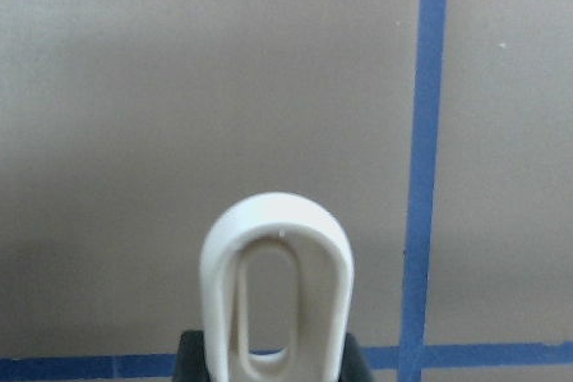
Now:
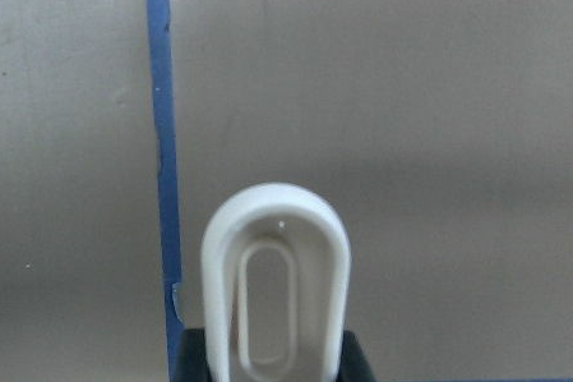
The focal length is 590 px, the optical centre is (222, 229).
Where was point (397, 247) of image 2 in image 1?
[94, 126]
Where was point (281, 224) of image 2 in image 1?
moved
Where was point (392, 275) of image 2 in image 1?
[90, 166]
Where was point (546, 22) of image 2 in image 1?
out of view
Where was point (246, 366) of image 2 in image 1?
moved
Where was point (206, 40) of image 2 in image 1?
out of view
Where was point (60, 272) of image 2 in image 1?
out of view
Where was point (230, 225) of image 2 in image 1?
moved
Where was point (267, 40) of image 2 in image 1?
out of view
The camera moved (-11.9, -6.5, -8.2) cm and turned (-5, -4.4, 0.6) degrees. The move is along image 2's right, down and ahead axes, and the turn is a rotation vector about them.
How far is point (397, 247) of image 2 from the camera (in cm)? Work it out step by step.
Match in image 1: (94, 126)
Lens distortion: small
With the camera's turn undone = (94, 126) rotated by (5, 4.4, -0.6) degrees = (137, 75)
Disparity in x = 137 - 397 = -260 px
Pixels from centre = 137 - 222 = -85 px
Depth = (focal length * move right - pixels from centre * move ahead) / disparity = (590 * (-11.9) - (-85) * (-8.2)) / (-260) = (-7021 - 697) / (-260) = -7718 / (-260) = 29.7 cm
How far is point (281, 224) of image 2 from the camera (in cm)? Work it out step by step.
Match in image 1: it moved, so can't triangulate
Depth by eye ~ 13.9 cm
